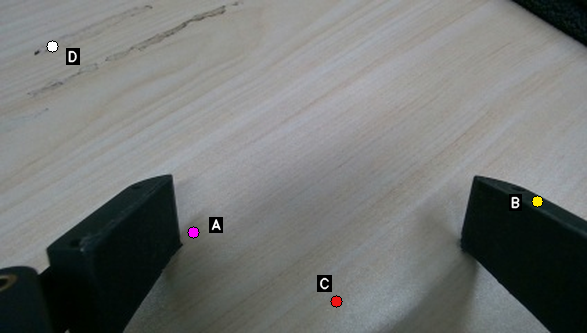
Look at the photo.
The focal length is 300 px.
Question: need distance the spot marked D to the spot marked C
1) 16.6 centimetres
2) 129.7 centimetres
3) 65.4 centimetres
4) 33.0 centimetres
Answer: 1

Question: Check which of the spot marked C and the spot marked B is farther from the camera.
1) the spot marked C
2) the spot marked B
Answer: 1

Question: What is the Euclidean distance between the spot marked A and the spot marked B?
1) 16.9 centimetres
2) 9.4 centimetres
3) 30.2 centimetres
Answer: 2

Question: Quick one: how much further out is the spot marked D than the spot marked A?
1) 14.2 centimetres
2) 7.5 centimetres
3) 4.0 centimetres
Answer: 3

